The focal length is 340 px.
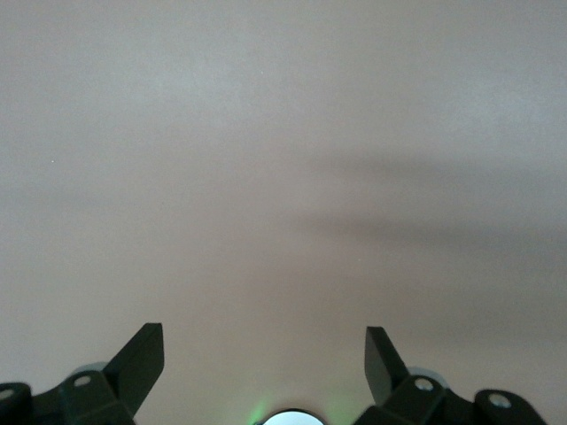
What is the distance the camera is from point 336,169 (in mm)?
562

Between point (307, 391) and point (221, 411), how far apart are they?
0.190 metres

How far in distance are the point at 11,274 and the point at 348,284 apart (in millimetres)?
636

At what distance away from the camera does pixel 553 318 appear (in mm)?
611

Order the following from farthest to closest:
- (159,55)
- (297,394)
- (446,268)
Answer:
(297,394)
(446,268)
(159,55)

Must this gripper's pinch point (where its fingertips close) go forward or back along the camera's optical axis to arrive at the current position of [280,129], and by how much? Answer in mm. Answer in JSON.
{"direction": "forward", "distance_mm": 385}

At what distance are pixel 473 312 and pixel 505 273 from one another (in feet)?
0.292

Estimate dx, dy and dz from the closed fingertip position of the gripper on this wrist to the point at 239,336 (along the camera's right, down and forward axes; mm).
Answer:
(-79, 168, 493)

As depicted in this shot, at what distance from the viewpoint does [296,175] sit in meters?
0.568

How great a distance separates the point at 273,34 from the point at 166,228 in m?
0.365

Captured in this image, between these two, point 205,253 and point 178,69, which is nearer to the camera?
point 178,69

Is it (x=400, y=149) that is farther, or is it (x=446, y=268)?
(x=446, y=268)

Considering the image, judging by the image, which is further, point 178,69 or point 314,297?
point 314,297

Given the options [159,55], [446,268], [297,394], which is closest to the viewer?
[159,55]

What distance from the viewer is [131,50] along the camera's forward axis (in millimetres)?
530

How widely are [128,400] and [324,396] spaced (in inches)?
25.53

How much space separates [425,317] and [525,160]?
31.3 cm

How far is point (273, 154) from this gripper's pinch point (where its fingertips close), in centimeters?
42.9

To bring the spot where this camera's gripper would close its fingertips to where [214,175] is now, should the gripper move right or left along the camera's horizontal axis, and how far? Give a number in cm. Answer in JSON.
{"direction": "left", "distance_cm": 10.9}

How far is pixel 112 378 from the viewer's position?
113 mm

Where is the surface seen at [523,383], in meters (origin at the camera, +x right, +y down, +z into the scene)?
(0.453, 0.321, 0.651)

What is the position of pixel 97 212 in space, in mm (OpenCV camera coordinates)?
(-335, -8, 604)

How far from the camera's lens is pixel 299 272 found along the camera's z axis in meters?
0.614

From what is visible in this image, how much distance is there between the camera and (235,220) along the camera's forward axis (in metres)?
0.595

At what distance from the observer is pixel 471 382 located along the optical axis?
0.657 meters

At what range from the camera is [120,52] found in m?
0.532

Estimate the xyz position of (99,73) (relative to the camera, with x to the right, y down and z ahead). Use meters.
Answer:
(-0.297, -0.227, 0.542)
